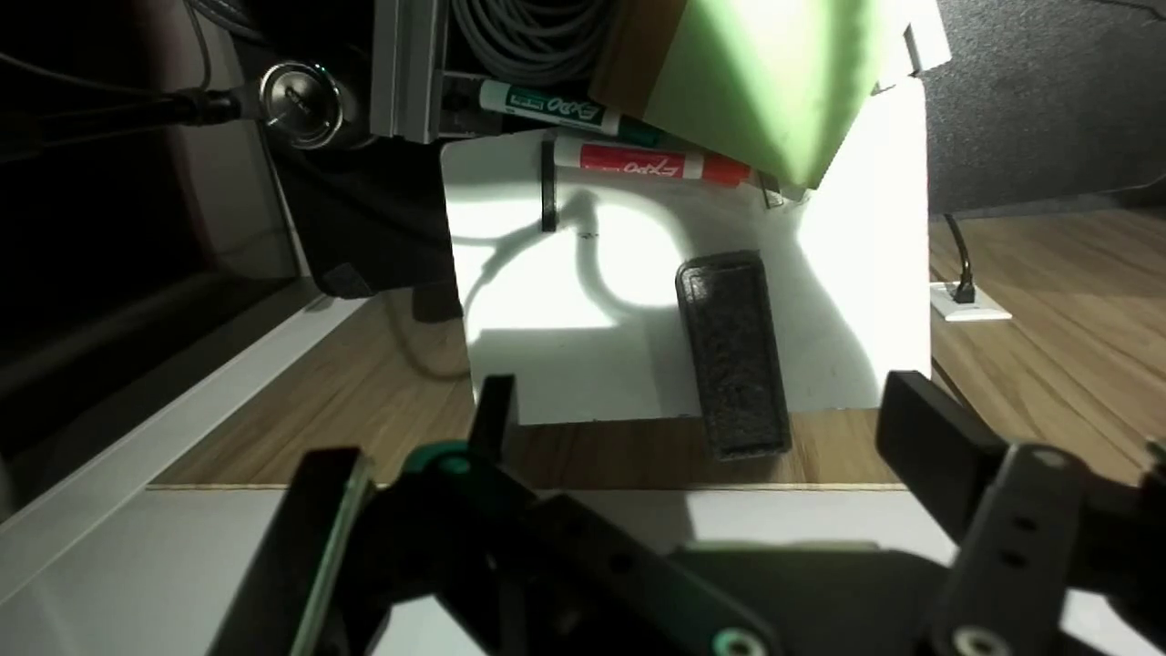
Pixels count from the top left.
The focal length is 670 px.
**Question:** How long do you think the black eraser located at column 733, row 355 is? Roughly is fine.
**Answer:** Measured end to end, the black eraser located at column 733, row 355 is approximately 0.14 m.

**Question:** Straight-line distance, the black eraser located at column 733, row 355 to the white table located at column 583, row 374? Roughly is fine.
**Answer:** The vector from the black eraser located at column 733, row 355 to the white table located at column 583, row 374 has a length of 0.10 m.

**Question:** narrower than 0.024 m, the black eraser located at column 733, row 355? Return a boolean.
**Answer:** False

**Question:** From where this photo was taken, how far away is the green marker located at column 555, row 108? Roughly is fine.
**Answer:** The green marker located at column 555, row 108 appears at a camera distance of 0.41 m.

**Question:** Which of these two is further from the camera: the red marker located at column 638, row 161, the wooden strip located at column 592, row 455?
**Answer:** Between the red marker located at column 638, row 161 and the wooden strip located at column 592, row 455, the object deeper in the scene is the wooden strip.

